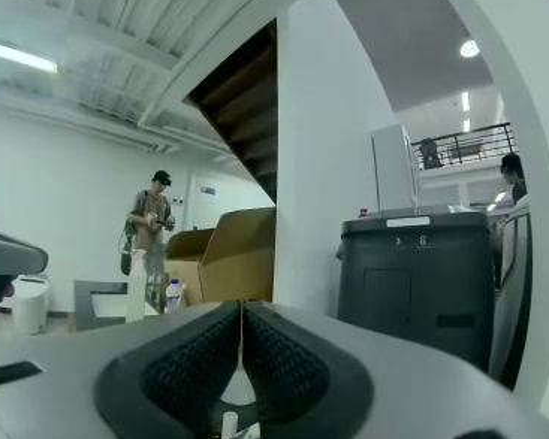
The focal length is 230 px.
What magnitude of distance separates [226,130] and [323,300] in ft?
6.82

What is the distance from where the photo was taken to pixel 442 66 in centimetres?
379.7

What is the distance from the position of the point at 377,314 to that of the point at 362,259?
19.2 centimetres

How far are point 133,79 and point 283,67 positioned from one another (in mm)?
1937

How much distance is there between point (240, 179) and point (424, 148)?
16.269 feet

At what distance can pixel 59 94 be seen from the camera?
176.9 cm

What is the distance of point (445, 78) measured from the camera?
4103 mm

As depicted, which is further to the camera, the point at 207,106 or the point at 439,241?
the point at 207,106

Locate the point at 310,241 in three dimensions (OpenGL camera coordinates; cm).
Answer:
(15.9, -9.7, -100.5)

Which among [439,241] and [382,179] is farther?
[382,179]

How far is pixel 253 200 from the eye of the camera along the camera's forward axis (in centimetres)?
440.1

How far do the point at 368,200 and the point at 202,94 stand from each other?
1897 millimetres

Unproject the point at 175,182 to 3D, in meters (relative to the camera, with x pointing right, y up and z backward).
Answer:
(-1.555, 0.554, -3.297)

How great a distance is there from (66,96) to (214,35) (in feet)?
7.47

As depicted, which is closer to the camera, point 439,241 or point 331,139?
point 439,241

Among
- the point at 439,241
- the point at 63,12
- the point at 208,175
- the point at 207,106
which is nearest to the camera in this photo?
the point at 439,241

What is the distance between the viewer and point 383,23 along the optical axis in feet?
9.99

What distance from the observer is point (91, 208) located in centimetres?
240.7

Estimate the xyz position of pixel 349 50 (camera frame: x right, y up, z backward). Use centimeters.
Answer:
(80.3, 165.6, -183.6)

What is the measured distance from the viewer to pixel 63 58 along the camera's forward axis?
3.686 ft

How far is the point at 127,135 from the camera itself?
2464 mm

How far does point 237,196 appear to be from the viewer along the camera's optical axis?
13.578 feet

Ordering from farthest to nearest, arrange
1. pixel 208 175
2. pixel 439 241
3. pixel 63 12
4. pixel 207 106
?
pixel 208 175
pixel 207 106
pixel 63 12
pixel 439 241
